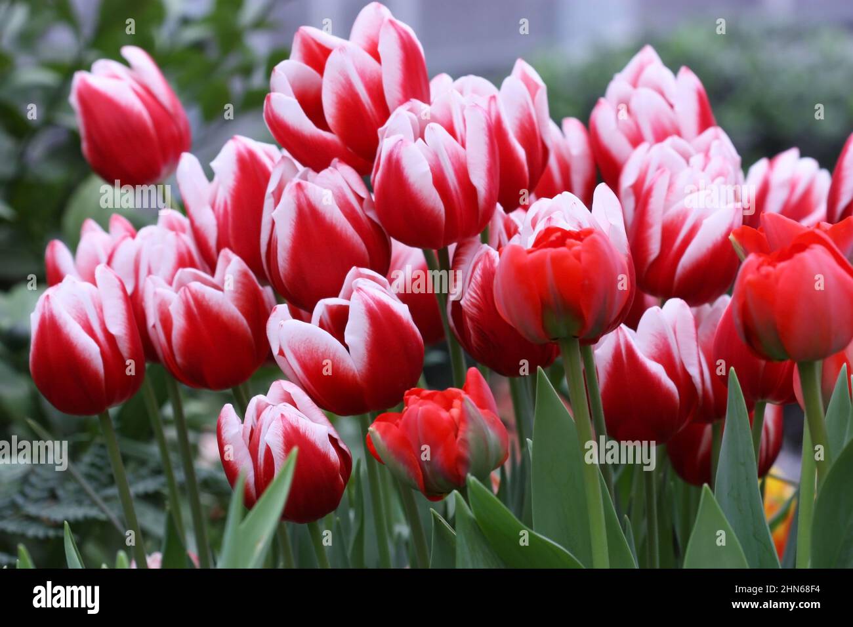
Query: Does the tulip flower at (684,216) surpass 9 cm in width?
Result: Nope.
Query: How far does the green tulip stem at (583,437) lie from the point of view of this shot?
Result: ~62.7 cm.
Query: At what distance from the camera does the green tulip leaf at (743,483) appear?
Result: ~67.3 cm.
